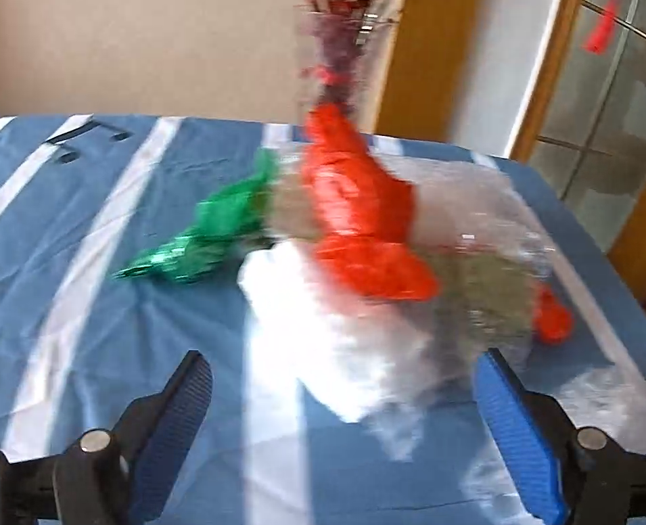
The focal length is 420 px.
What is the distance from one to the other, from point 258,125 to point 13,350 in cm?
36.7

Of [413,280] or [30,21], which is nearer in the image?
[413,280]

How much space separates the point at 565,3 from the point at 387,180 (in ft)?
2.830

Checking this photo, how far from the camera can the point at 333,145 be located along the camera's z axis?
0.751ft

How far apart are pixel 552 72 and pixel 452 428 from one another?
913 mm

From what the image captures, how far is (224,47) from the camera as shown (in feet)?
2.467

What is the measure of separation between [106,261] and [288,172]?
142mm

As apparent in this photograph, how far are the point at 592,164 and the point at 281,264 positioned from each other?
5.112 feet

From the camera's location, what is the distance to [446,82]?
807 mm

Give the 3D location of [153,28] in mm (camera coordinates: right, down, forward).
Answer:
(-354, -474, 702)

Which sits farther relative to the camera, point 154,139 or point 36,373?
point 154,139

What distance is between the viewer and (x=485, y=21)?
731 mm

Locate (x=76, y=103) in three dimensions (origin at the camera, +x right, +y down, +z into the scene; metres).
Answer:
(-0.571, -0.358, 0.784)

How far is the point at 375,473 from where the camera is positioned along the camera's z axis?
0.183m

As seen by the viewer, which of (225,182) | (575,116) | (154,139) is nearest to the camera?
(225,182)

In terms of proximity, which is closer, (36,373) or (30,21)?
(36,373)

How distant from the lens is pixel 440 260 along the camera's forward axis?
0.246 meters

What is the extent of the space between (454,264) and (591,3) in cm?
129.6

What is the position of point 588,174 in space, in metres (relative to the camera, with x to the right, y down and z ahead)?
(1.027, -0.337, 1.348)

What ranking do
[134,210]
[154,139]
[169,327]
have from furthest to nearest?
1. [154,139]
2. [134,210]
3. [169,327]

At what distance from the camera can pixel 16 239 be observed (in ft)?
0.862

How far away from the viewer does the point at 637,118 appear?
1179 millimetres

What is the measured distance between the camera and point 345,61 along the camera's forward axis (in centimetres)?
48.8
